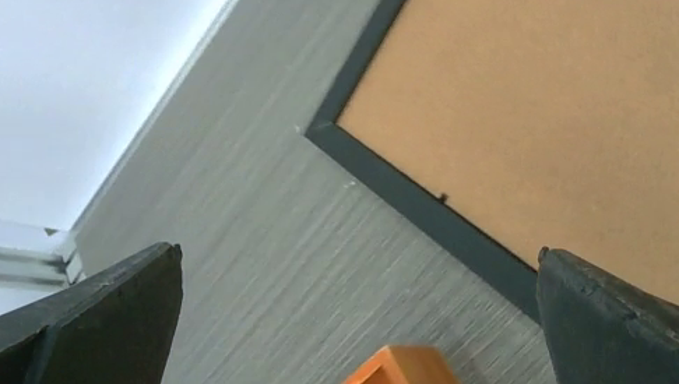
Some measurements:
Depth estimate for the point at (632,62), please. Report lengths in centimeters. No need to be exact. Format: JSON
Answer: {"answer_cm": 27}
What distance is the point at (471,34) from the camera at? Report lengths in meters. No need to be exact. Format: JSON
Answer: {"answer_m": 0.34}
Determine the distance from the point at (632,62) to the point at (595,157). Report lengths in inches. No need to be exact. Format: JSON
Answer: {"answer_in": 2}
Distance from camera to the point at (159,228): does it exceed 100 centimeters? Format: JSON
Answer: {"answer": false}
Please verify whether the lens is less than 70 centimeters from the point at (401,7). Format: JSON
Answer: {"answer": true}
